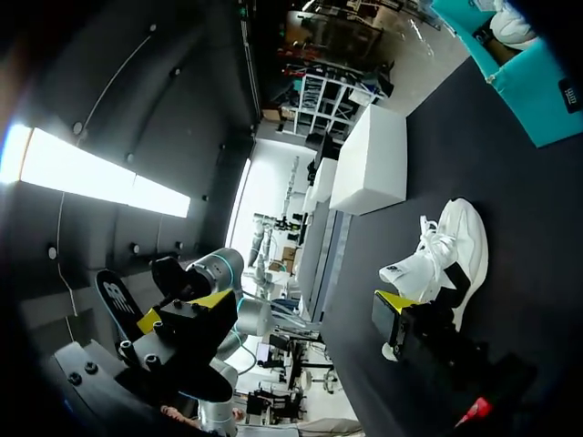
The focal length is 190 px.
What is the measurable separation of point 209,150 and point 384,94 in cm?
384.6

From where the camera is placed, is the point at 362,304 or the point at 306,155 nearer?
the point at 362,304

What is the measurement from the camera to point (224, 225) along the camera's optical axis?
14.962 ft

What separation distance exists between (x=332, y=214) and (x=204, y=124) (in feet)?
11.659

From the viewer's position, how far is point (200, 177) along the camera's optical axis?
3.862 meters

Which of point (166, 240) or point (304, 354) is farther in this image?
point (304, 354)

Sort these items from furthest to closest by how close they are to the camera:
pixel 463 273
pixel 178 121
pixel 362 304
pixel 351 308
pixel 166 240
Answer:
pixel 166 240
pixel 178 121
pixel 351 308
pixel 362 304
pixel 463 273

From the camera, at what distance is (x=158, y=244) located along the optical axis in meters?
2.767

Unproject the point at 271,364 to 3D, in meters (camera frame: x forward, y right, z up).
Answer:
(3.703, -0.811, -3.435)

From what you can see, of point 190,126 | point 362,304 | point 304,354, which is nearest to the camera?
point 362,304

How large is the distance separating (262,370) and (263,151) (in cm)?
618.8

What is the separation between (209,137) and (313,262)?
373.1cm

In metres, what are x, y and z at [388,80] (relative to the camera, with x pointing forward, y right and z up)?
(2.283, 1.379, 2.375)

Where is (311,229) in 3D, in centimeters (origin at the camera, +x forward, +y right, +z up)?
(230.5, 8.3, -7.1)

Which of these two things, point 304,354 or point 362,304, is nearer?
point 362,304

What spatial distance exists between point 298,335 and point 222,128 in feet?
15.423

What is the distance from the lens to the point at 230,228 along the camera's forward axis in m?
4.596

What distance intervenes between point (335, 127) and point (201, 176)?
341.8 centimetres

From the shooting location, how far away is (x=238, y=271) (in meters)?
0.484

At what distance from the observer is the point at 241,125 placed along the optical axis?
4.549 m

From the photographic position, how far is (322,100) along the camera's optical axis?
11.381 ft

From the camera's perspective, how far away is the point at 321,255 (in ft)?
4.947

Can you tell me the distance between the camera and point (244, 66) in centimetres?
305.0
